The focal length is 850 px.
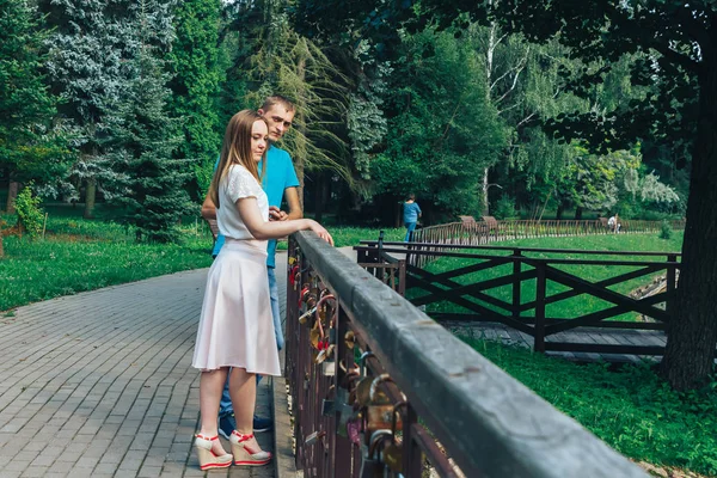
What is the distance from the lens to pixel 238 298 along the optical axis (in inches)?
165

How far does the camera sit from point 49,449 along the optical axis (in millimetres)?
4820

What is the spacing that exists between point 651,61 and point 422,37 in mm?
28657

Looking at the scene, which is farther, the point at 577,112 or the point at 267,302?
the point at 577,112

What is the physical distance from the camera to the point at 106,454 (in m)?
4.75

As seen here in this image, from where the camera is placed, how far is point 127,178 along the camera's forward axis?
2627cm

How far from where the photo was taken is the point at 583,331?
12.2m

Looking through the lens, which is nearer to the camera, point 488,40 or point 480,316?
point 480,316

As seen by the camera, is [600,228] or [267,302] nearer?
[267,302]

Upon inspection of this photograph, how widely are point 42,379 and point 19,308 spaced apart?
4.88 m

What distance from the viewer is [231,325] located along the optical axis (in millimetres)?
4203

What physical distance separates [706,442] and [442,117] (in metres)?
36.9

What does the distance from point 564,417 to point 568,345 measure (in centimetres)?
1017

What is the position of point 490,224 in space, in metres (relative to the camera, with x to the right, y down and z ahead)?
(6.55, -0.74, 42.06)

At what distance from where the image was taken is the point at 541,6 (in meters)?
10.3

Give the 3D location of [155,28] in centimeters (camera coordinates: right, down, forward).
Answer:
(-952, -992, 3984)

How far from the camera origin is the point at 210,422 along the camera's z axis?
428 centimetres

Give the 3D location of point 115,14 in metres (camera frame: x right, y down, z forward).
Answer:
(-10.89, -10.03, 37.94)

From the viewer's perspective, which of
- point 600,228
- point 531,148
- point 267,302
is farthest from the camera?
point 600,228

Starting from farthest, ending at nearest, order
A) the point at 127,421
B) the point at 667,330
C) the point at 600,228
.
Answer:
1. the point at 600,228
2. the point at 667,330
3. the point at 127,421

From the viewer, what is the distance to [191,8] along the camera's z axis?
4344cm

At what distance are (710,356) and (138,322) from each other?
21.9 feet

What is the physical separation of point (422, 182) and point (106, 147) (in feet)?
59.2
